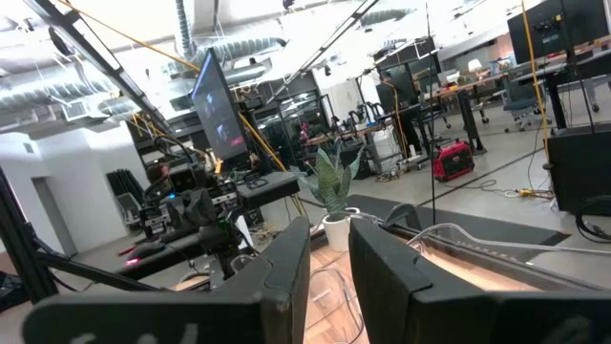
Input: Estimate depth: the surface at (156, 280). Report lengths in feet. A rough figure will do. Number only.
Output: 3
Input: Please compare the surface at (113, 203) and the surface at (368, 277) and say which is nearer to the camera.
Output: surface at (368, 277)
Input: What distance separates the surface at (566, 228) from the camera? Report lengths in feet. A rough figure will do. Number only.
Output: 6
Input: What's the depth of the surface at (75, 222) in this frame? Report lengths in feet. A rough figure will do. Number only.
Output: 17
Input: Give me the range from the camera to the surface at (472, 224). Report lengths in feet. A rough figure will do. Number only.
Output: 8
